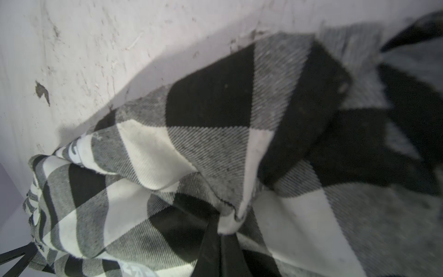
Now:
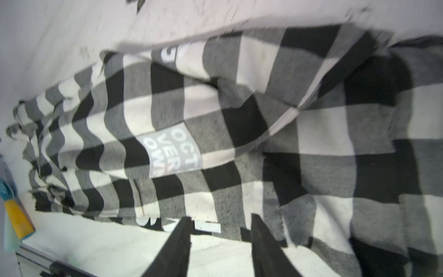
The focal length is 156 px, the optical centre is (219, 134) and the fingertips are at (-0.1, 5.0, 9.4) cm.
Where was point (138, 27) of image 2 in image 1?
[56, 118]
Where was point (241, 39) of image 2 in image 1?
[118, 127]
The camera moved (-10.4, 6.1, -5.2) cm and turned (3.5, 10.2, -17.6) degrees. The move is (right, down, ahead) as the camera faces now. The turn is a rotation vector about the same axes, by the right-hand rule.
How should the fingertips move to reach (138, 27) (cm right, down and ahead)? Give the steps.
Match in image 1: (56, 118)
Lens distortion: small
Without the rotation = (56, 118) rotated by (-3.5, -10.2, 17.6) degrees = (3, 61)
Parallax in x = 3 − 138 = -135 px
Pixels from centre = 3 − 219 = -216 px
Depth = (focal length × move right − pixels from centre × move ahead) / parallax = (156 × (-10.4) − (-216) × (-5.2)) / (-135) = (-1622.4 − 1123.2) / (-135) = -2745.6 / (-135) = 20.3 cm
Right of the camera ≈ -10.5 cm
Down from the camera ≈ -13.1 cm
Offset = (right, down, depth) − fingertips = (-10.5, -13.1, 20.3) − (-0.1, 5.0, 9.4) = (-10.4, -18.1, 10.9) cm
Is that point where the fingertips would close? no
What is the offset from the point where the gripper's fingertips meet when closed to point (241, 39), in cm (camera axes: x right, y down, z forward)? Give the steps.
Match in image 1: (118, 127)
Lens distortion: small
Without the rotation = (118, 127) rotated by (-3.5, -10.2, 17.6) degrees = (81, 97)
Parallax in x = 81 − 241 = -160 px
Pixels from centre = 81 − 219 = -138 px
Depth = (focal length × move right − pixels from centre × move ahead) / parallax = (156 × (-10.4) − (-138) × (-5.2)) / (-160) = (-1622.4 − 717.6) / (-160) = -2340 / (-160) = 14.6 cm
Right of the camera ≈ 2.1 cm
Down from the camera ≈ -8.4 cm
Offset = (right, down, depth) − fingertips = (2.1, -8.4, 14.6) − (-0.1, 5.0, 9.4) = (2.2, -13.4, 5.2) cm
Is that point where the fingertips would close? no
